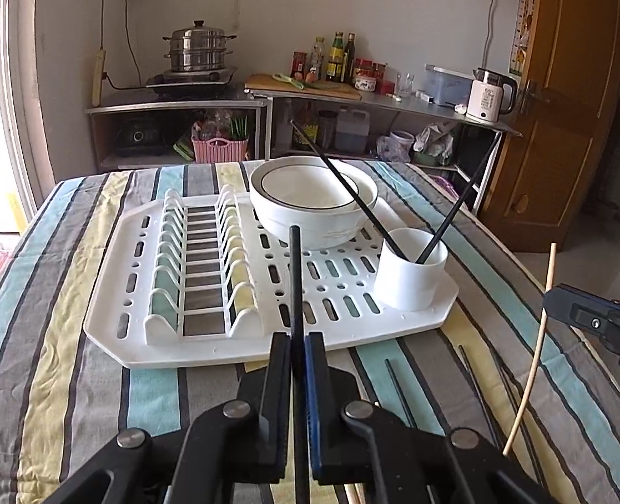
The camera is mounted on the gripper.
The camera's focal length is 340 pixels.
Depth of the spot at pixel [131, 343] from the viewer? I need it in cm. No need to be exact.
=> About 27 cm.
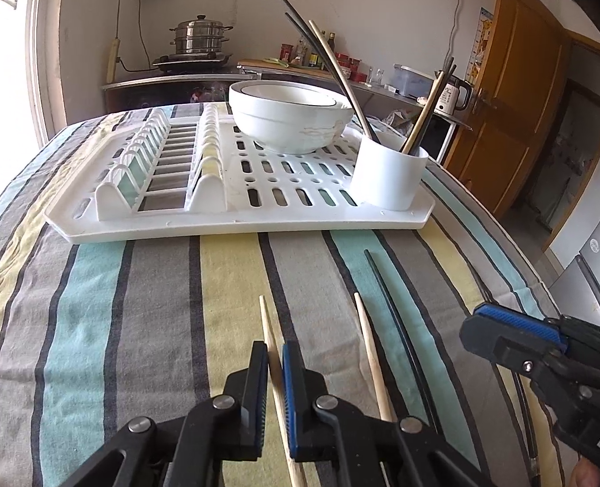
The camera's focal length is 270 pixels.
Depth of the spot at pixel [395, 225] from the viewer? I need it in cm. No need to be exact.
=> About 23 cm.
